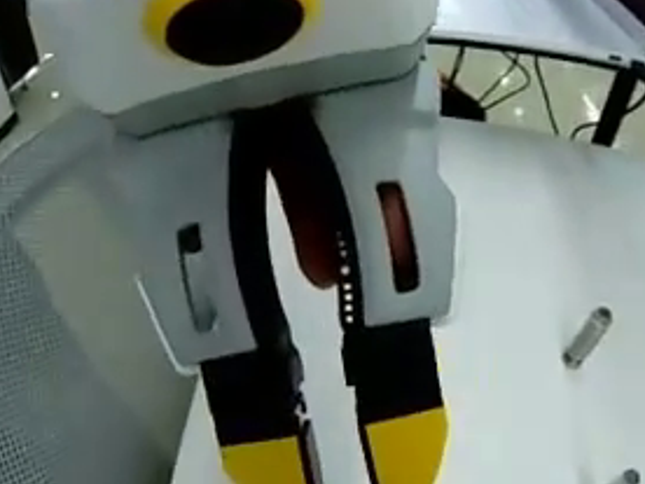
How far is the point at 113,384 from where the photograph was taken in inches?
11.13

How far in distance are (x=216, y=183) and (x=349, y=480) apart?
21.5cm

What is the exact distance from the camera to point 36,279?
250mm

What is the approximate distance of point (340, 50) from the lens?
0.299ft

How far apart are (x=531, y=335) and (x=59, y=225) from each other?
329mm

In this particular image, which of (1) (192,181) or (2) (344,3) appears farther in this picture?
(1) (192,181)

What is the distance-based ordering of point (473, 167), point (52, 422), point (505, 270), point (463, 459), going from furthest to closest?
point (473, 167) > point (505, 270) > point (463, 459) > point (52, 422)

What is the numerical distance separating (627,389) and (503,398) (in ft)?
0.343

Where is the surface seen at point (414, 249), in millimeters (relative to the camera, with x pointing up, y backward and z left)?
(-1, -117, -22)

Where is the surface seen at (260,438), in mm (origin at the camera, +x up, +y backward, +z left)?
(-48, -114, 16)

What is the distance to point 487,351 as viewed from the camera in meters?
0.329

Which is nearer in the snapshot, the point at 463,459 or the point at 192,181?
the point at 192,181

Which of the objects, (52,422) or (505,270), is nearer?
(52,422)

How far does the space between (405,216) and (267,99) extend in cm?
4.3

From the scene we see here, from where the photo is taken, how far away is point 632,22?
416mm

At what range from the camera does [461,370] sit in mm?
318

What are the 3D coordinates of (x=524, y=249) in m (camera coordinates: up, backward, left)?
(-0.002, -0.403, -0.173)

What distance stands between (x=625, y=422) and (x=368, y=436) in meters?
0.276

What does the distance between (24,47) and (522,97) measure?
2.629m

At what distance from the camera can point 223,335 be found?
0.117m

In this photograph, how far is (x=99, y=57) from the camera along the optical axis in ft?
0.257

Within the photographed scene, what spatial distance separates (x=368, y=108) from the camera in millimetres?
116

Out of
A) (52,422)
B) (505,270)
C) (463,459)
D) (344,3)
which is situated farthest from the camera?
(505,270)
